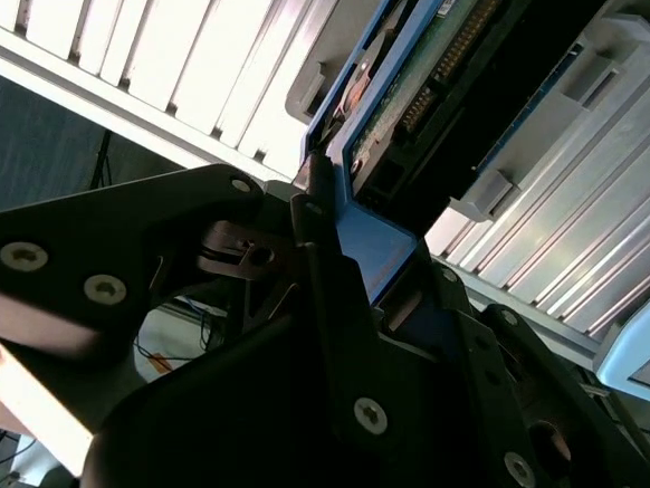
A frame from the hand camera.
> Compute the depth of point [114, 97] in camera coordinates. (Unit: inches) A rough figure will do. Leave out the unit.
14
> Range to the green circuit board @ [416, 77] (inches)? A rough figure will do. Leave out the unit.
5
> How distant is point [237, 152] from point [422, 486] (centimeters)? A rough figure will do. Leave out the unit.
34
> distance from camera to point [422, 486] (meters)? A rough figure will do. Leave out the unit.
0.07
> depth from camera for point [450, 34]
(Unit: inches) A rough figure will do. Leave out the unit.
4
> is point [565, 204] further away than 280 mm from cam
Yes.
